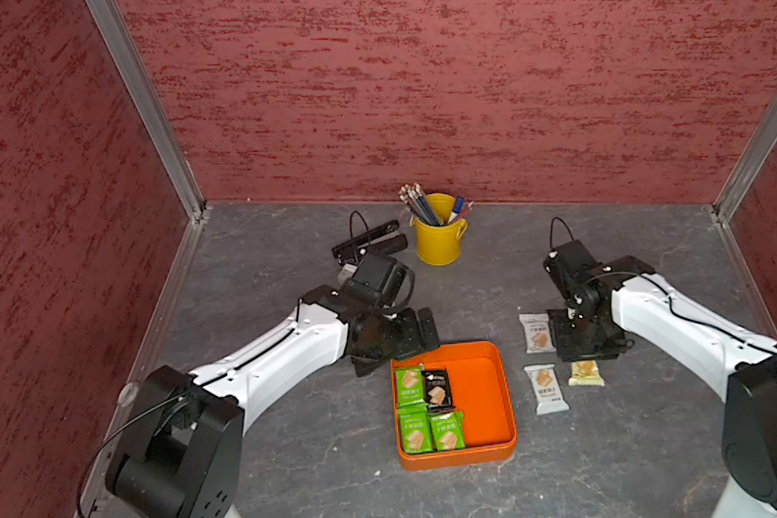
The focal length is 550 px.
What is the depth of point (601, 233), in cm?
119.2
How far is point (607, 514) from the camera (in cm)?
83.3
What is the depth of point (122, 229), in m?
0.991
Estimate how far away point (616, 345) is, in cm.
81.9
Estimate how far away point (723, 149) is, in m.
1.162
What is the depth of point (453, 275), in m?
1.117
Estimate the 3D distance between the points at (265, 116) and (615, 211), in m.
0.774
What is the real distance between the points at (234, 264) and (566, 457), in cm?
73.2
